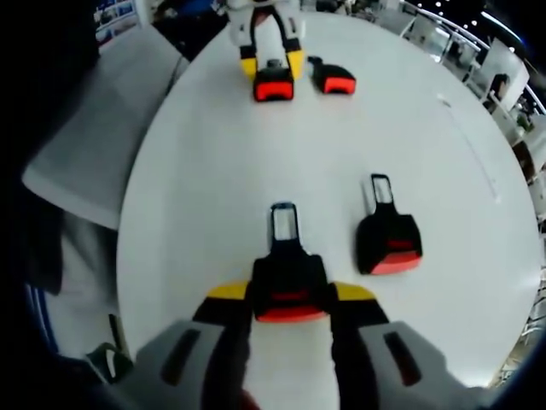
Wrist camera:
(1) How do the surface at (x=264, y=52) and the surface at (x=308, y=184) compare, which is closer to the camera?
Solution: The surface at (x=308, y=184)
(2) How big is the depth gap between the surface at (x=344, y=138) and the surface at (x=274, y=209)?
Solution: 0.034m
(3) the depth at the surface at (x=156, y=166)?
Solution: 0.185m
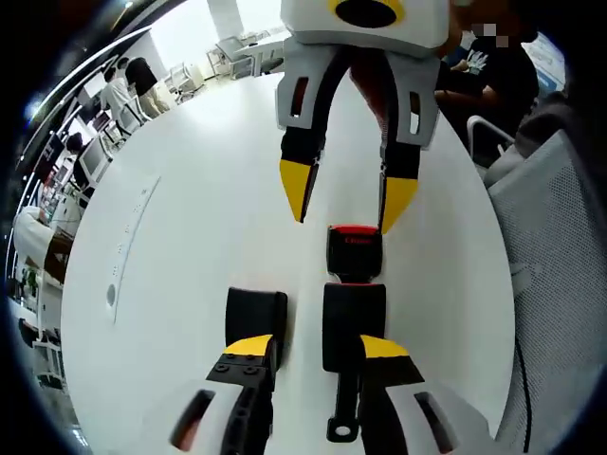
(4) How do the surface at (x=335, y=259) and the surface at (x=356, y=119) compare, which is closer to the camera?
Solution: The surface at (x=335, y=259)
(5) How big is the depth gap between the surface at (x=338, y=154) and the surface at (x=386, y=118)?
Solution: 0.146m
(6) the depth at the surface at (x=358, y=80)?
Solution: 0.111m
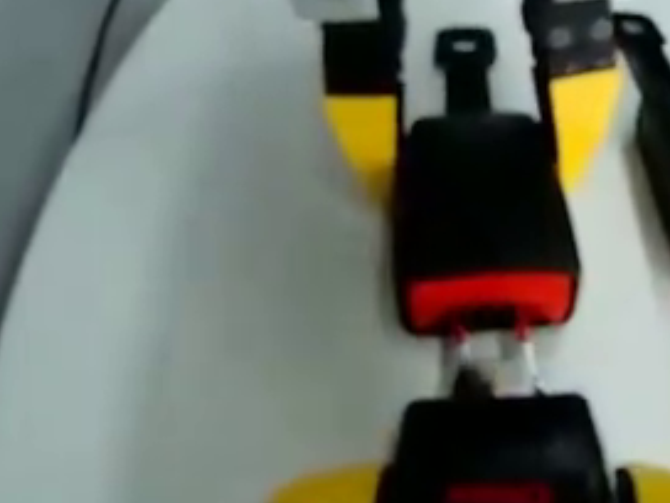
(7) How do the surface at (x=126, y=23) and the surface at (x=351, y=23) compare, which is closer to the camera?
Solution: The surface at (x=351, y=23)
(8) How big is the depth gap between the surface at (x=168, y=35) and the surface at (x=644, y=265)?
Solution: 0.149m
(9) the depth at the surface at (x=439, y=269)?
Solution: 0.131m
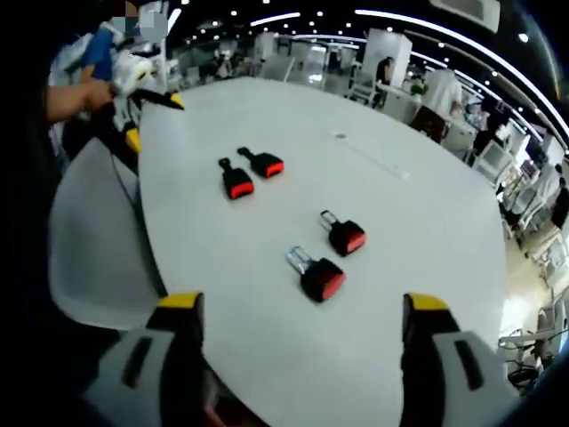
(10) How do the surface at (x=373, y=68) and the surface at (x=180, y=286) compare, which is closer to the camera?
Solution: The surface at (x=180, y=286)
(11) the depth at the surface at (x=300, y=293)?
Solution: 0.250m
